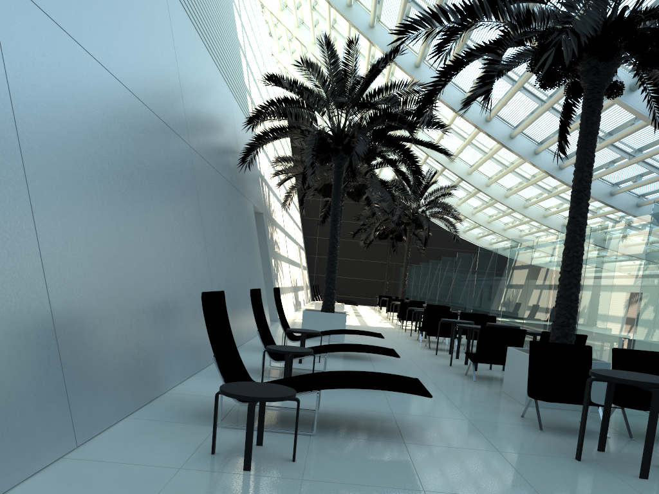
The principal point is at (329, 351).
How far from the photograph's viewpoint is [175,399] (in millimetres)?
5774

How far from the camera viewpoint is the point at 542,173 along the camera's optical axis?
19.9 metres

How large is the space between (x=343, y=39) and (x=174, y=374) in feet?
62.4

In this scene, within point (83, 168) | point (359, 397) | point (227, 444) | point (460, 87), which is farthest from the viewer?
point (460, 87)

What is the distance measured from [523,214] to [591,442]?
21.1 m

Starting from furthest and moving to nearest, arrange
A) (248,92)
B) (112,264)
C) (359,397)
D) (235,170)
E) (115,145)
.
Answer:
(248,92) → (235,170) → (359,397) → (115,145) → (112,264)

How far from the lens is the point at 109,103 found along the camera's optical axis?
5469mm

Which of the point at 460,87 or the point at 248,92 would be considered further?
the point at 460,87

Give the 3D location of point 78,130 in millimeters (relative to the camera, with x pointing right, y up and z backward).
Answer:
(-2102, 1855, -4705)

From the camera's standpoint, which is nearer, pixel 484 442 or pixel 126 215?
pixel 484 442

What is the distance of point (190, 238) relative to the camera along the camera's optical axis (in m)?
7.88

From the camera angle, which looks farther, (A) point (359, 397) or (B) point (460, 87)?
(B) point (460, 87)

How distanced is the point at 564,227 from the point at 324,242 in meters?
28.6

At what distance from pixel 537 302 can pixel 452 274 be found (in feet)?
30.3

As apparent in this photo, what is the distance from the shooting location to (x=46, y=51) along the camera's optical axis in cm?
430

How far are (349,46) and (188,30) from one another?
3.29 meters

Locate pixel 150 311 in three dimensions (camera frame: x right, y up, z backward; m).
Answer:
(-1.87, 0.42, -5.89)

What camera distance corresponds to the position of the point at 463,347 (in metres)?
14.3

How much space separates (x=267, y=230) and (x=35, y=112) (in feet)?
44.0

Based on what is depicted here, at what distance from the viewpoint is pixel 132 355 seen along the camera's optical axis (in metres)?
5.23

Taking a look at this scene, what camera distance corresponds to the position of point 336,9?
1803cm

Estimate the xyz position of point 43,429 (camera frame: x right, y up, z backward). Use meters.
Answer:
(-1.83, -0.50, -3.59)

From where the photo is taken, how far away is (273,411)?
18.3 ft
